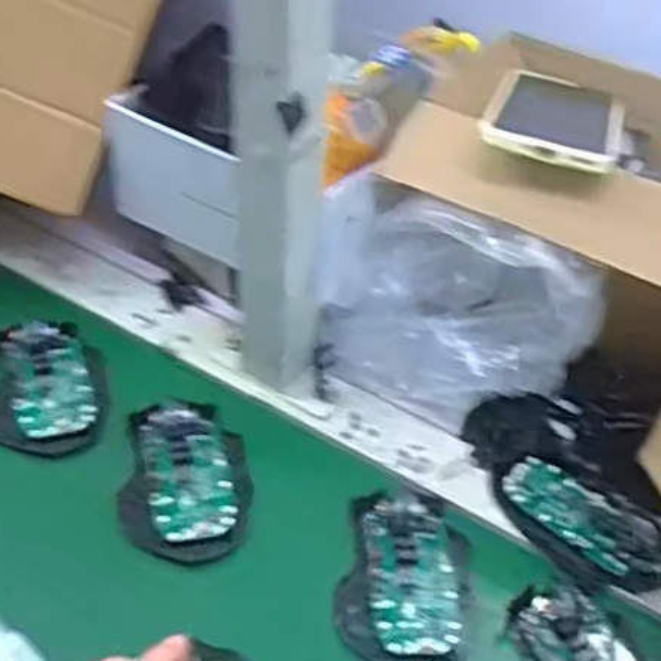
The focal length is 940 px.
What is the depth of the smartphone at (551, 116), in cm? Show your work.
Edges: (489, 102), (621, 141)
Physical size parallel to the image plane ~ 9.0 cm
Size in the image = sqrt((621 - 489)**2 + (141 - 102)**2) = 138 px
Distance from the camera = focal length * physical size / size in the image = 940 * 9.0 / 138 = 61.3 cm
